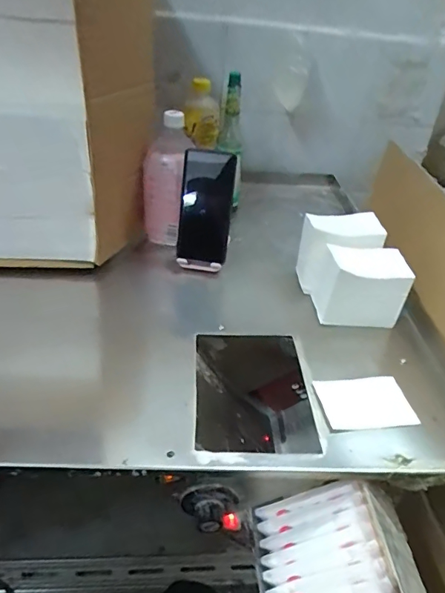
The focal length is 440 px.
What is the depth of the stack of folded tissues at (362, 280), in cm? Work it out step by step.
Endpoints: (314, 283), (413, 283)
Actual size ≈ 13.4 cm
Apparent size = 413 − 314 = 99 px
Depth = focal length × actual size / apparent size = 440 × 13.4 / 99 = 59.6 cm
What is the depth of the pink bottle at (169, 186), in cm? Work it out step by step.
Endpoints: (176, 110), (153, 243)
Actual size ≈ 21.4 cm
Apparent size = √((176 − 153)² + (243 − 110)²) = 135 px
Depth = focal length × actual size / apparent size = 440 × 21.4 / 135 = 69.7 cm
